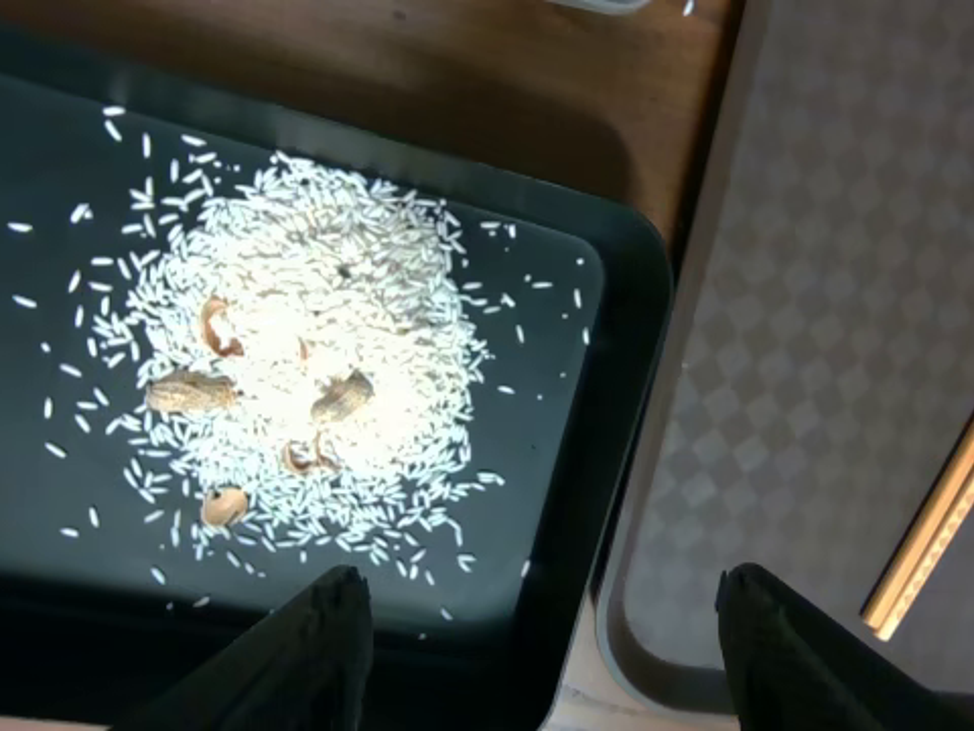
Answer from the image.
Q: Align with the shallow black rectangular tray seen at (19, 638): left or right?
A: left
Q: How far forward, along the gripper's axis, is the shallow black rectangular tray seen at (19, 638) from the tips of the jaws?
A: around 3.1in
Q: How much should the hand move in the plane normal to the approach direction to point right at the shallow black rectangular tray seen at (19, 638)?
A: left by 6.6in and down by 3.9in
